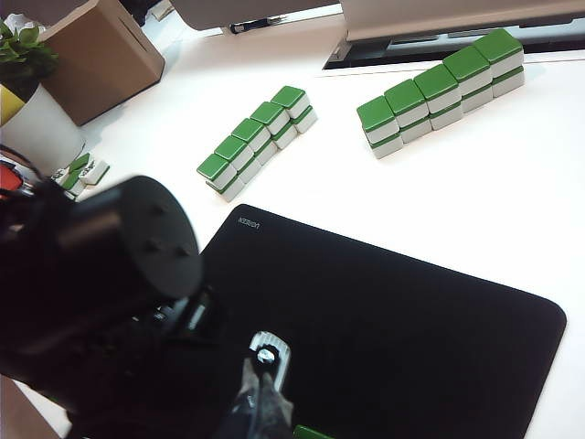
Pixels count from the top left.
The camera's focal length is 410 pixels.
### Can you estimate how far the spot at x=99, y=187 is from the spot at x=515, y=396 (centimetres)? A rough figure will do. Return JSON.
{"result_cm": 69}

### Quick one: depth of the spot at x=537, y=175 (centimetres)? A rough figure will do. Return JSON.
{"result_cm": 36}

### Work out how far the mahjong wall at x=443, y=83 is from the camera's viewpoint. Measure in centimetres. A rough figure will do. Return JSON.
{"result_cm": 42}

